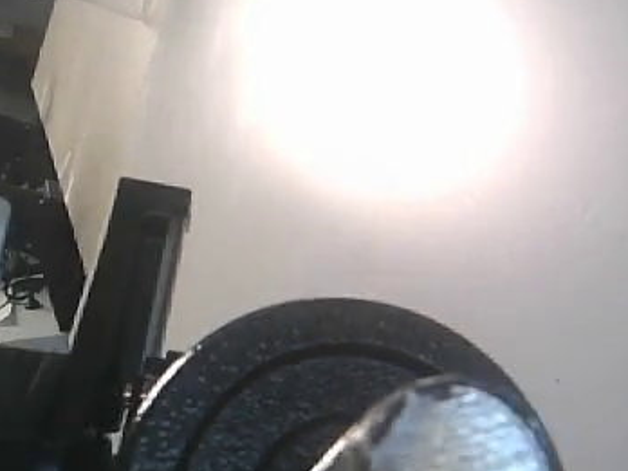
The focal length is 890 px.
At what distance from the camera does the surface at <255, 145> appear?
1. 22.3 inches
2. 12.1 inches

1

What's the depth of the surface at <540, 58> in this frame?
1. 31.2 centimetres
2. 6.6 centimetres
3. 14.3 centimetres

1

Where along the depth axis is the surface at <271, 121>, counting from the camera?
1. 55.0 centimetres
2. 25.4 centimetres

1

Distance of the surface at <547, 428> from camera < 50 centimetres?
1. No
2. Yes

2

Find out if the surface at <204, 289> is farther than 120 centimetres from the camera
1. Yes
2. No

2

